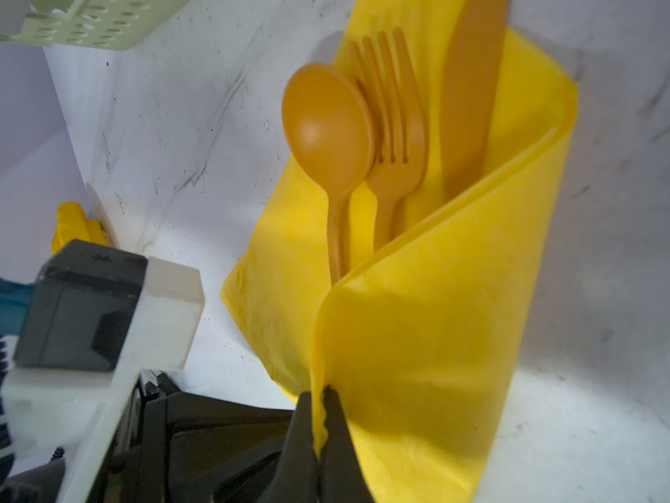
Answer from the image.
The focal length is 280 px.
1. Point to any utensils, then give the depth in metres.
(393,130), 0.098 m
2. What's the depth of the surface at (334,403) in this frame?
About 0.086 m.
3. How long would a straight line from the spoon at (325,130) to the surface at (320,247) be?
0.052 m
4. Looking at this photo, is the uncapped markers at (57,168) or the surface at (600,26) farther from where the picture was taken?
I can't see the uncapped markers here.
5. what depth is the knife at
The knife sits about 0.086 m away.
